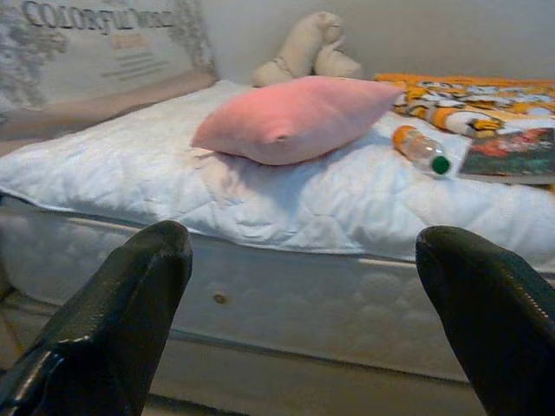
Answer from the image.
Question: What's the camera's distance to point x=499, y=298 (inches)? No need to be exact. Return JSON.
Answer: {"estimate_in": 3}

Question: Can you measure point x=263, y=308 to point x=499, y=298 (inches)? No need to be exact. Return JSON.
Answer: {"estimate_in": 23}

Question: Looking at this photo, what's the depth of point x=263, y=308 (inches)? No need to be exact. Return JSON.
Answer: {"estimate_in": 25}

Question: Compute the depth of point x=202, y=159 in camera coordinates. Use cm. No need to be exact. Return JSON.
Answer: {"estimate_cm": 69}

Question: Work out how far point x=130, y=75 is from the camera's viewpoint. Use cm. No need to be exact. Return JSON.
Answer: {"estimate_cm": 114}

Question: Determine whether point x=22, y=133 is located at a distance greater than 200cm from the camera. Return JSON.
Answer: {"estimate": false}

